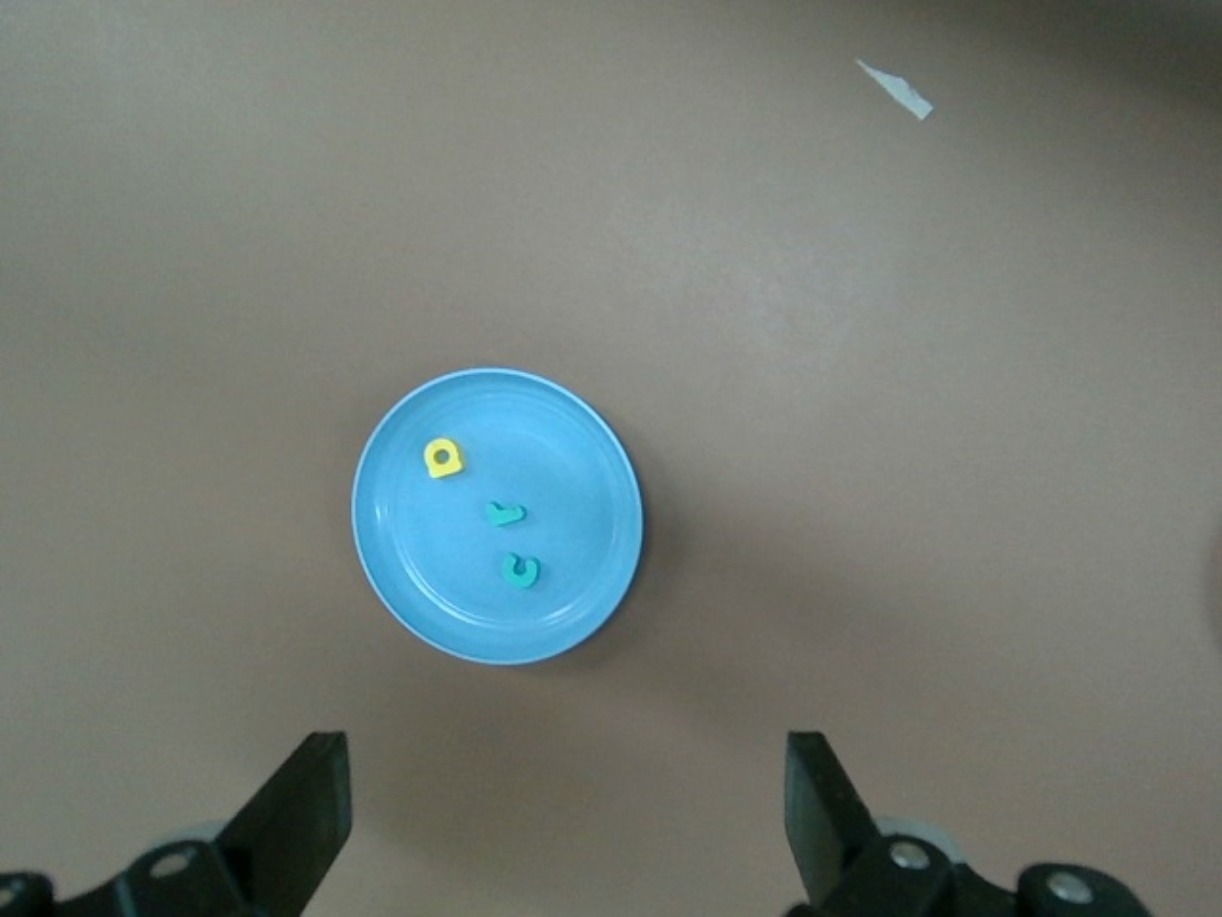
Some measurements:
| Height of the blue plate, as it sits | 2.2 cm |
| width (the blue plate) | 19.8 cm |
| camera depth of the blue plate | 50.4 cm |
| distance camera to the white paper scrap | 44.5 cm |
